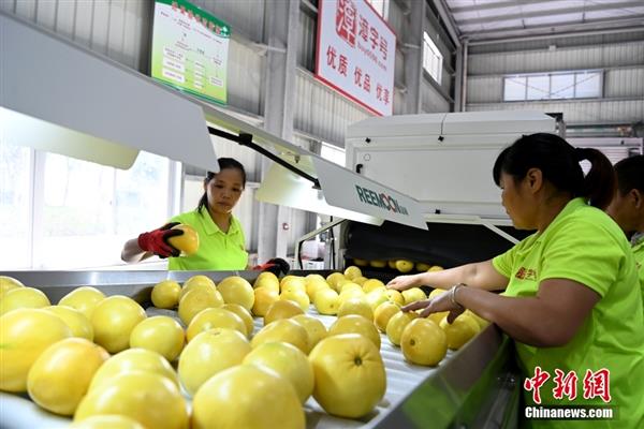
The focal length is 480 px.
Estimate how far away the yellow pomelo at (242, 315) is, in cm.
127.1
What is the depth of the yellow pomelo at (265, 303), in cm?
160.9
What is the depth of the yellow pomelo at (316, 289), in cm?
186.9
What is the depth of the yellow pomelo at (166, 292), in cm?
151.9
